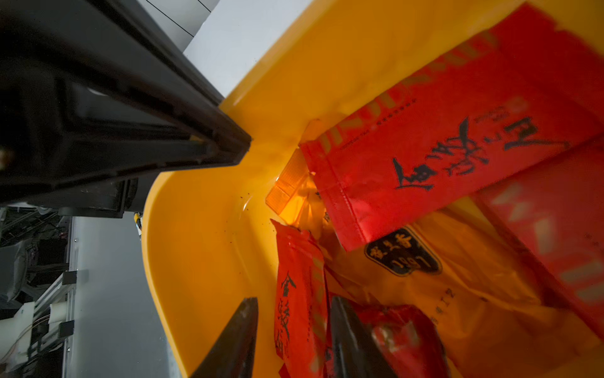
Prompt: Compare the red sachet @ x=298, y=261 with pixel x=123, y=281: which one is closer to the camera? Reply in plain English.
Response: the red sachet @ x=298, y=261

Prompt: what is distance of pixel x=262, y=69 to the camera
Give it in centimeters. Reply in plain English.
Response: Close to 8.8 centimeters.

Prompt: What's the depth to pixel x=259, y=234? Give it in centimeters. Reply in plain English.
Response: Close to 17.3 centimeters.

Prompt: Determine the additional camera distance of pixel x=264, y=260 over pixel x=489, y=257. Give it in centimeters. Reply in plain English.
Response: Depth difference is 6.9 centimeters.

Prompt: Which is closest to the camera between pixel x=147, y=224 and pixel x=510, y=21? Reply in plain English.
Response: It's pixel x=510, y=21.

